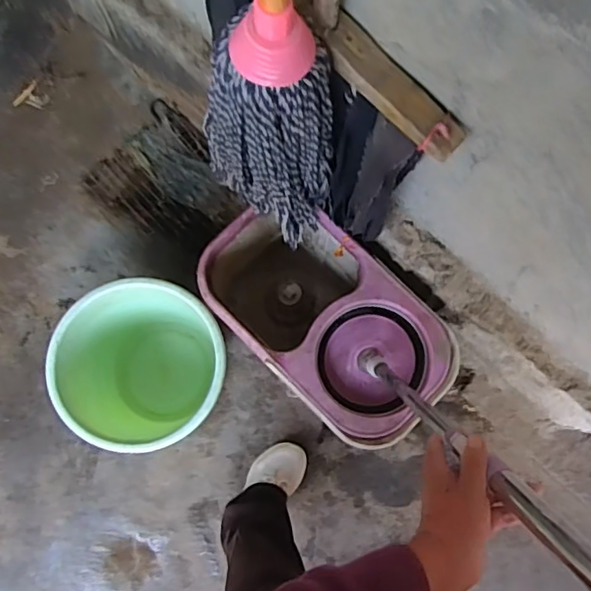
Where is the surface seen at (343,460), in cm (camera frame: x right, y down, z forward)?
(10.0, 34.3, 112.5)

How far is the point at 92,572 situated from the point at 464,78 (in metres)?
1.120

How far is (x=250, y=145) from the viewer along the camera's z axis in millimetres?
677

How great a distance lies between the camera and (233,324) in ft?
3.105

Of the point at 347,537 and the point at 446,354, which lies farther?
the point at 347,537

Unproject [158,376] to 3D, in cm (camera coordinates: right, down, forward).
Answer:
(-27.7, 16.5, 112.0)

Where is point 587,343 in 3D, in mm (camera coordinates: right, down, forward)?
(427, 70, 787)

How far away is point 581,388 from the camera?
0.872 metres

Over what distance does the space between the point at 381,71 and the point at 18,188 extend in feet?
2.930

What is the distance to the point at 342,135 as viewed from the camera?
69.3 centimetres

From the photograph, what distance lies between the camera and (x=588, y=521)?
3.559 feet

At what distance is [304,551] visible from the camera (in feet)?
3.586

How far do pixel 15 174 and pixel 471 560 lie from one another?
1.156 metres

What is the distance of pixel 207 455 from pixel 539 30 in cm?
94.8

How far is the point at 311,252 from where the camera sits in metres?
1.141

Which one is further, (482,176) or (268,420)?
(268,420)

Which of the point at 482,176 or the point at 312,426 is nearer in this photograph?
the point at 482,176

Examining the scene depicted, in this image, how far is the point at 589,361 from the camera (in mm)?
826

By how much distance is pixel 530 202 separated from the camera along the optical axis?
0.629 meters

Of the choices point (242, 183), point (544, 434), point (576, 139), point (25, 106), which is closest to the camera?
point (576, 139)

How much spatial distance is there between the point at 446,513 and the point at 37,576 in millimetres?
1004

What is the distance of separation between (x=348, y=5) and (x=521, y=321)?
0.547m

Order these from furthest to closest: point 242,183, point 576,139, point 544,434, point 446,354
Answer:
1. point 544,434
2. point 446,354
3. point 242,183
4. point 576,139
